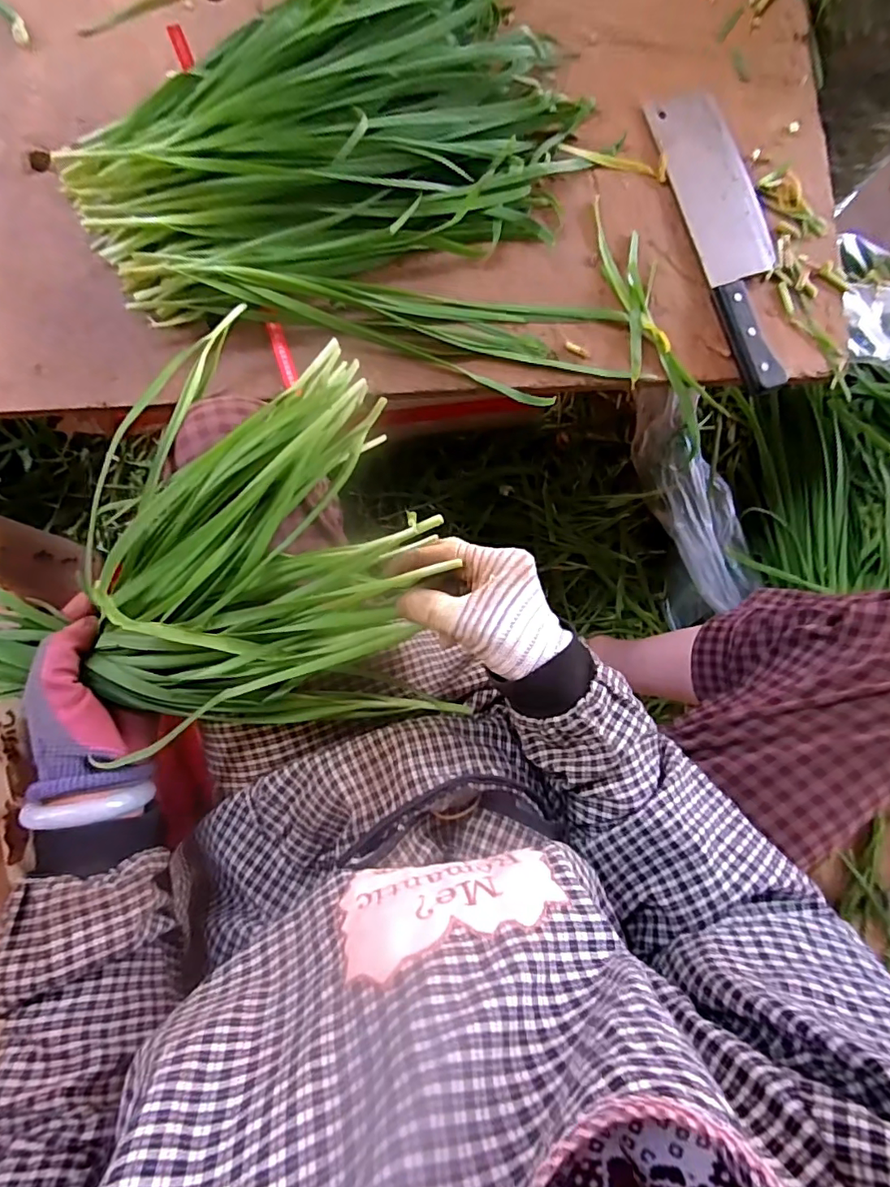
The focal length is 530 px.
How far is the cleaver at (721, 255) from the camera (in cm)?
46.3
